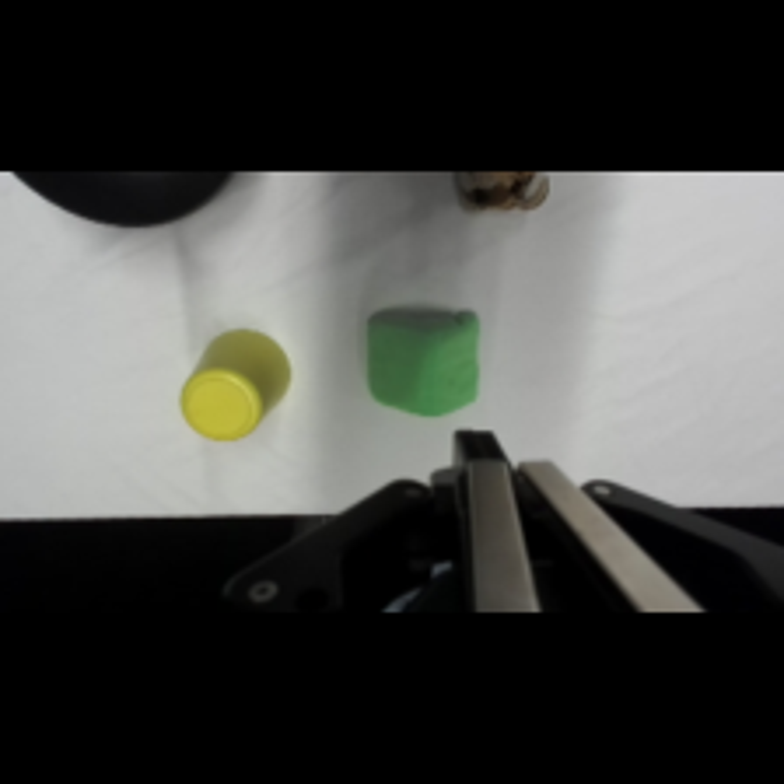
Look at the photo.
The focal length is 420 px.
will need to grip the green triangle near (x=421, y=358), how wide is it
Measure in mm. Just the number.
Answer: 96
Give me the width of the yellow cup near (x=232, y=386), please. Measure in mm. Just the number.
Answer: 96
Determine the distance from the green triangle near (x=421, y=358) to the yellow cup near (x=232, y=386). Measure in mm. Just the number.
Answer: 149
What's the range from the camera to the yellow cup near (x=232, y=386)? Measure in mm. Just the number.
Answer: 308
